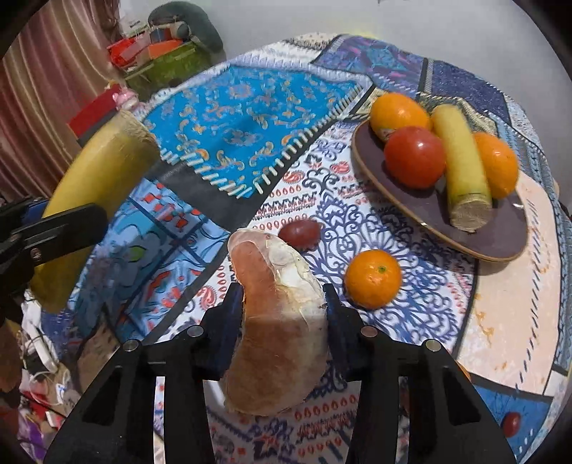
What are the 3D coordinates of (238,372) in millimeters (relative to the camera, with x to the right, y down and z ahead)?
(-18, 62, 85)

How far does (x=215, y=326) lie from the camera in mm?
76

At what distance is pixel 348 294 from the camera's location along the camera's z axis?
0.12 meters

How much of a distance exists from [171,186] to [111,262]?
83 millimetres

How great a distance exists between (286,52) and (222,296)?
44.1 centimetres

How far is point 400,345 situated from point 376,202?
0.11 metres

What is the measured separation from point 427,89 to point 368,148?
0.29m

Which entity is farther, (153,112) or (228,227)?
(153,112)

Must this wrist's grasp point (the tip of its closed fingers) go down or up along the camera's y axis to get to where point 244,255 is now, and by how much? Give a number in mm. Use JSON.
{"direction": "up", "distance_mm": 26}

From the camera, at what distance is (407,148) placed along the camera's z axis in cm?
12.5

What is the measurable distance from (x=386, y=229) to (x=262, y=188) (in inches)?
3.82

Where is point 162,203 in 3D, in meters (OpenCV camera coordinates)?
(-0.095, -0.026, 0.161)

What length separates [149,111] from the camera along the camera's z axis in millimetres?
221

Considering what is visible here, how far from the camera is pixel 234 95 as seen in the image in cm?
22.6

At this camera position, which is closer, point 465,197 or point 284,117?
point 465,197

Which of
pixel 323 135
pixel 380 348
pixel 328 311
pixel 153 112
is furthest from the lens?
pixel 153 112

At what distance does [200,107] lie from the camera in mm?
218

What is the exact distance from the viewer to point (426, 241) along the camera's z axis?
0.13 meters

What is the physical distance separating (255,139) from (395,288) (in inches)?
7.16

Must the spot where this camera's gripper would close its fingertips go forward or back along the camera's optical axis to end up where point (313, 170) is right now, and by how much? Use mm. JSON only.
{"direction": "forward", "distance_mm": 39}

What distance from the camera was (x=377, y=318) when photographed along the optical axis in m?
0.11

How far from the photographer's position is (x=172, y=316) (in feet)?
0.40

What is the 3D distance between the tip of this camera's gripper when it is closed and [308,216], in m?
0.06

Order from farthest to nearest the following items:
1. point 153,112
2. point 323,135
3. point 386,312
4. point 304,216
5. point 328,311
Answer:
point 153,112 > point 323,135 > point 304,216 > point 386,312 > point 328,311

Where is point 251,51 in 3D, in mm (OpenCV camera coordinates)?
(-55, -368, 324)

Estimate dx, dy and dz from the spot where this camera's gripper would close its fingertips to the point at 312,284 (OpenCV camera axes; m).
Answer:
(0.015, -0.014, -0.026)

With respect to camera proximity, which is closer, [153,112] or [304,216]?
[304,216]
